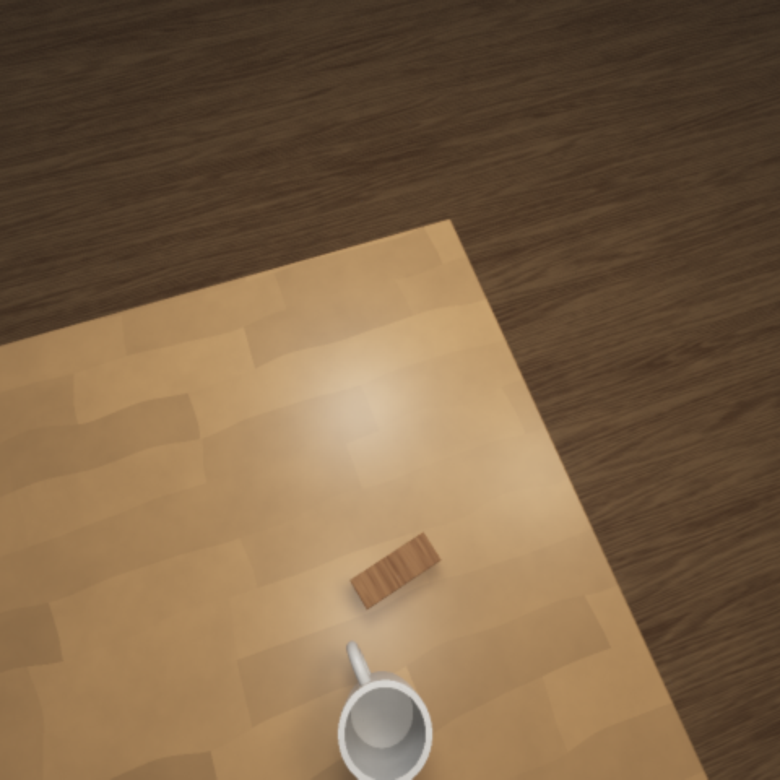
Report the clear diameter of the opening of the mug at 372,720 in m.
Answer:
0.062
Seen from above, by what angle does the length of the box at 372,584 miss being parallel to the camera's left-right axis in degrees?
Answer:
32
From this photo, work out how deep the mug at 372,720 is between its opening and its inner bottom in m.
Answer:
0.071
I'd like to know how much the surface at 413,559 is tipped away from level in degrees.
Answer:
0
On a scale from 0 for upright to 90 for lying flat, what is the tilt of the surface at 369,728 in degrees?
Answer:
90
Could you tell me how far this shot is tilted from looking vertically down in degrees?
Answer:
19
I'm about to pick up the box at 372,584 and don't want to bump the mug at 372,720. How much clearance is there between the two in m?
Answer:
0.028
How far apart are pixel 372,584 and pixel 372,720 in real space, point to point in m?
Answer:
0.115
